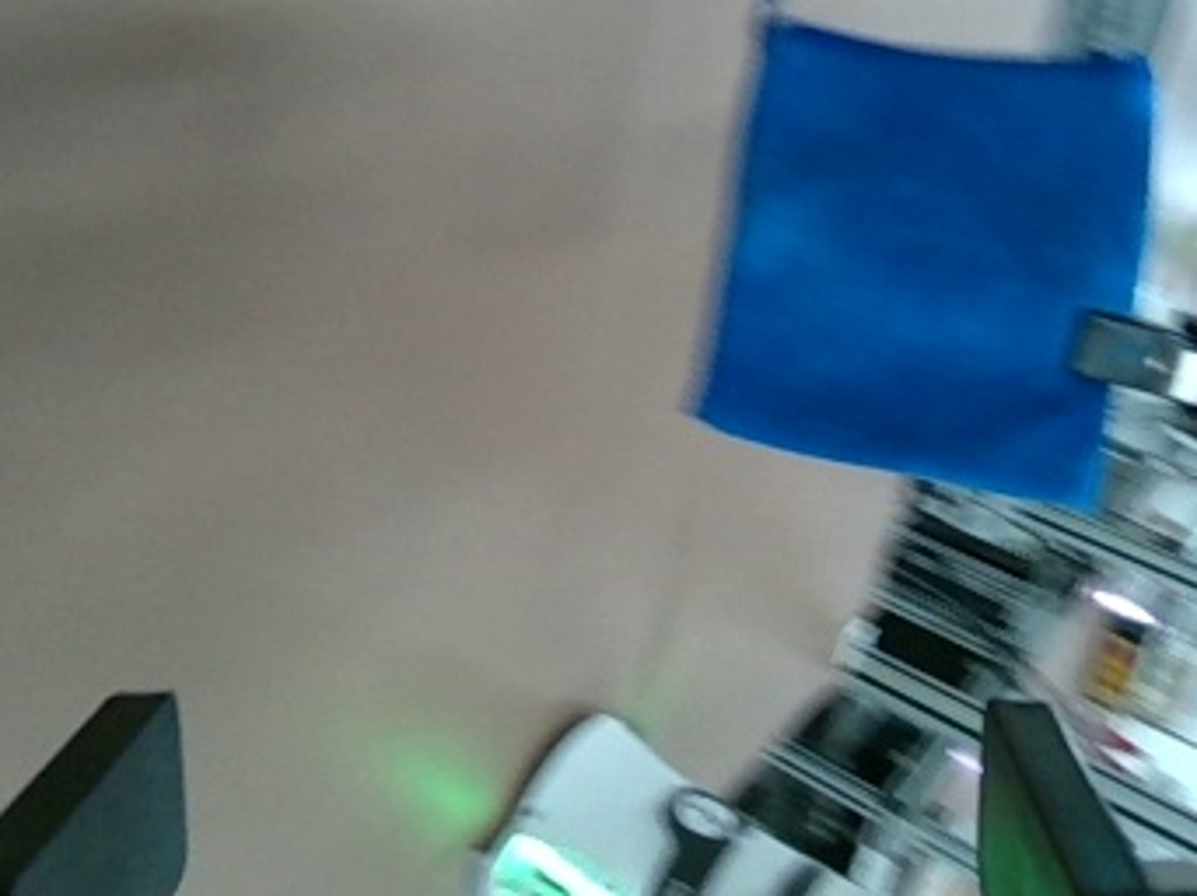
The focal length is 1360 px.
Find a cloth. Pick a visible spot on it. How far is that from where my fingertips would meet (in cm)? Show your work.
Where the fingertips would meet: at (580, 779), depth: about 16.4 cm
Cloth: at (939, 208), depth: about 44.6 cm
Forward = object depth - fingertip depth = 44.6 - 16.4 = 28.2 cm
Right of the fingertips: about 10.0 cm
Down from the fingertips: about -8.2 cm
Straight-line distance = sqrt(forward^2 + right^2 + down^2) = sqrt(28.2^2 + 10.0^2 + (-8.2)^2) = 31.0 cm
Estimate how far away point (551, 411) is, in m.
0.801
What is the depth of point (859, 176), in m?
0.452
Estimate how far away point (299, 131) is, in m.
0.554
